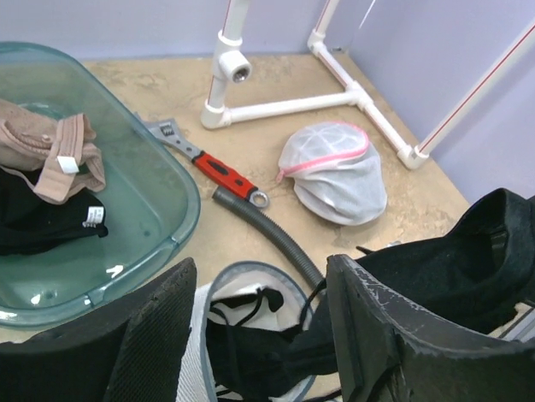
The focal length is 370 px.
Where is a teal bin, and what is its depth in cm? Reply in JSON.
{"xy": [31, 291], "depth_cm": 40.0}
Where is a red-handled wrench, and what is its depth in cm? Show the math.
Position in the image: (224, 175)
Edge pixels: (157, 122), (262, 207)
Apparent size = sqrt((262 - 157)^2 + (207 - 122)^2) = 135 px
True size ≈ 21.3 cm
Depth = focal length * true size / apparent size = 370 * 21.3 / 135 = 58.4 cm
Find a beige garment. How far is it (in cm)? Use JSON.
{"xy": [15, 138], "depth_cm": 39.0}
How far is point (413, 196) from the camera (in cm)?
72.0
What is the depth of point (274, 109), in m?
0.685
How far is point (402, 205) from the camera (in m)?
0.692
